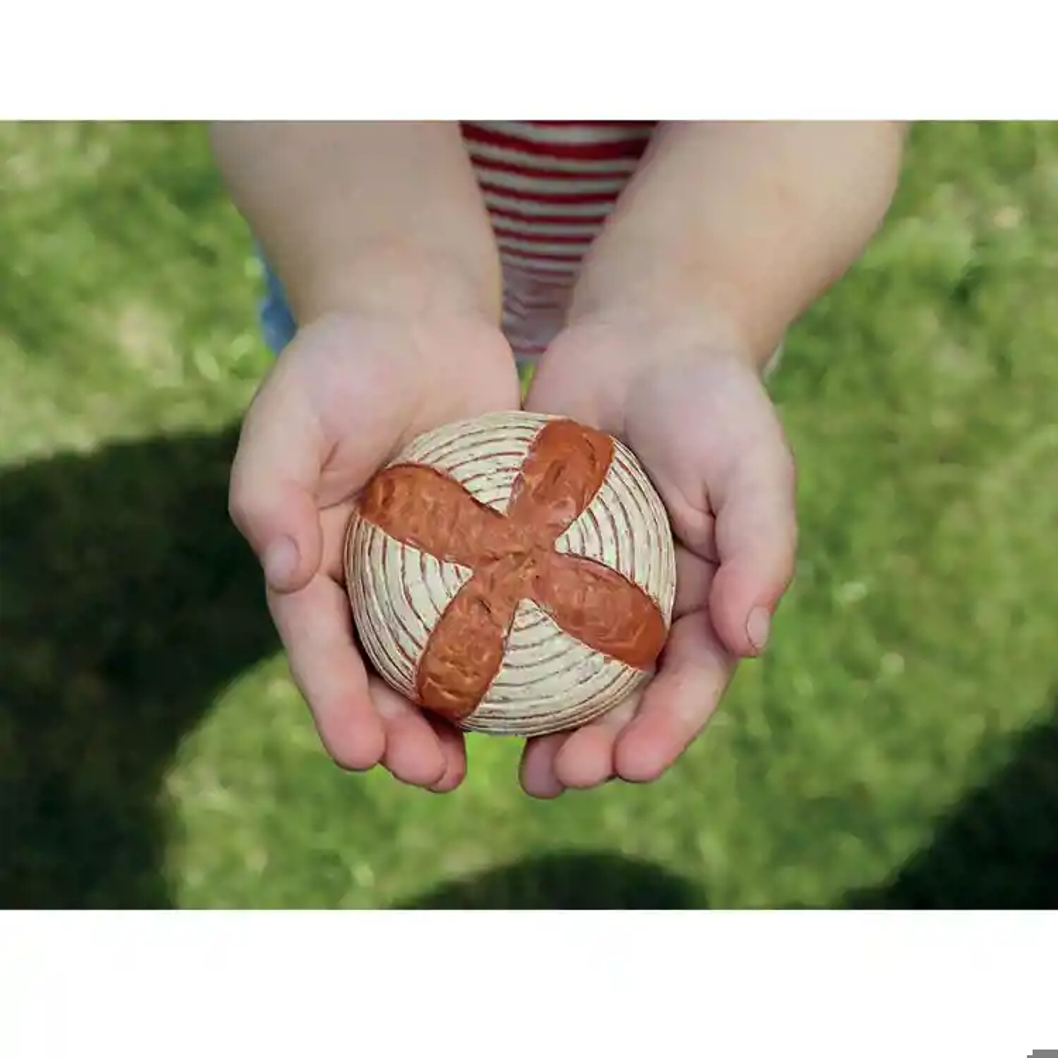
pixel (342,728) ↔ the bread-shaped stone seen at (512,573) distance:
2 inches.
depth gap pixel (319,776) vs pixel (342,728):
6 inches.
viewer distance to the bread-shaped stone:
16 inches.
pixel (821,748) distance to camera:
23 inches.
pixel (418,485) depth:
17 inches.
